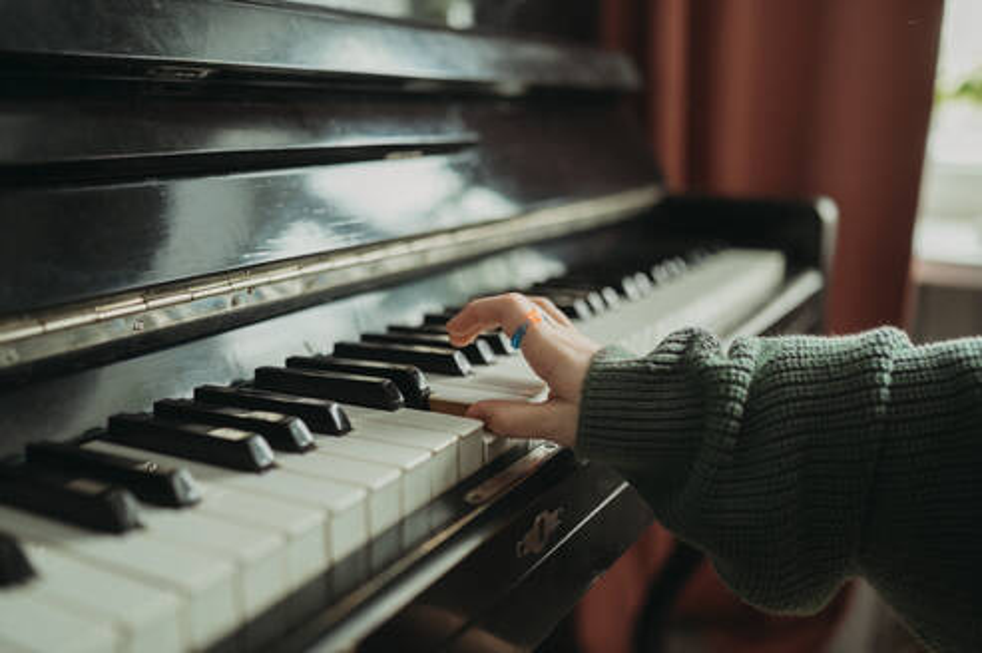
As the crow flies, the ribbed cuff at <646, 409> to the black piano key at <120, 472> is 25.8 cm.
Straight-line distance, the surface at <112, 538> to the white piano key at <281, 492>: 7.5 cm.
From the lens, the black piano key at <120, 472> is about 58.0 cm away.
